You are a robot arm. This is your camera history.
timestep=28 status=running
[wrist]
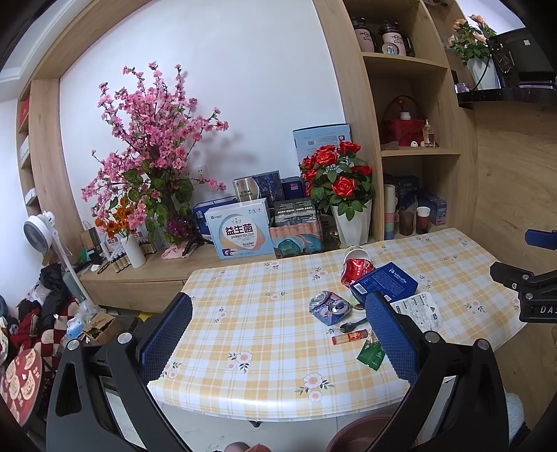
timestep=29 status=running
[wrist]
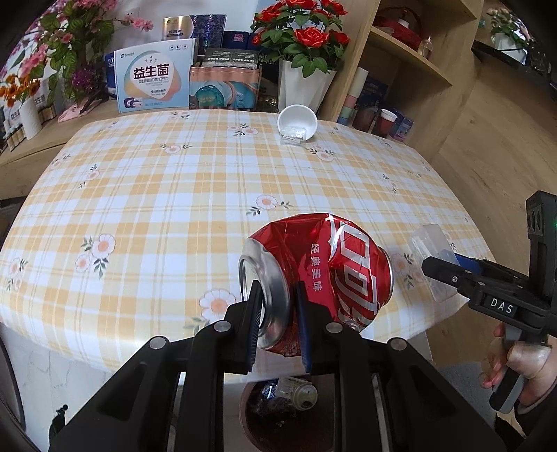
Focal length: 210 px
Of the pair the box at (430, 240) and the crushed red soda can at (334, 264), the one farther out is the box.
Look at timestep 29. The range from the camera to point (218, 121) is 45.5cm.
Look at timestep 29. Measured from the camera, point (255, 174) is 34.6cm away.
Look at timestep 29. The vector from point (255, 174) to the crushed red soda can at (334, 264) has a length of 25.6cm.
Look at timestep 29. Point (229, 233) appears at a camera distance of 26.4cm.
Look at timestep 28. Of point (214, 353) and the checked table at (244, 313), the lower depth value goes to point (214, 353).
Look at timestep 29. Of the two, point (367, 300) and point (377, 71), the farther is point (377, 71).
